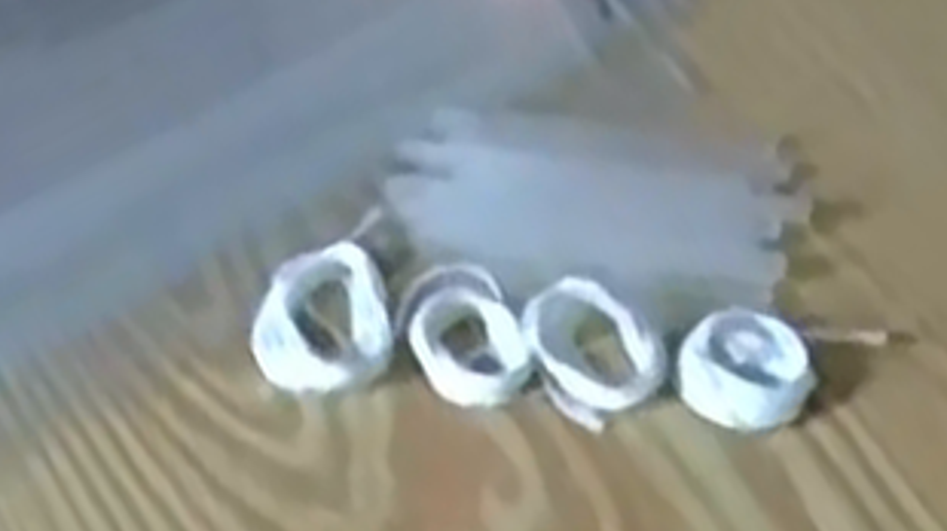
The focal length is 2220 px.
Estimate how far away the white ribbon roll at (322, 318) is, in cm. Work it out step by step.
Edges: (332, 242), (332, 397)
Physical size ≈ 3.3 cm
Apparent size = 397 - 242 = 155 px
Distance = focal length · physical size / apparent size = 2220 · 3.3 / 155 = 47.3 cm
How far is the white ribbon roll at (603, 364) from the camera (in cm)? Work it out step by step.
Edges: (557, 281), (632, 412)
Physical size ≈ 3.1 cm
Apparent size = √((632 - 557)² + (412 - 281)²) = 151 px
Distance = focal length · physical size / apparent size = 2220 · 3.1 / 151 = 45.6 cm
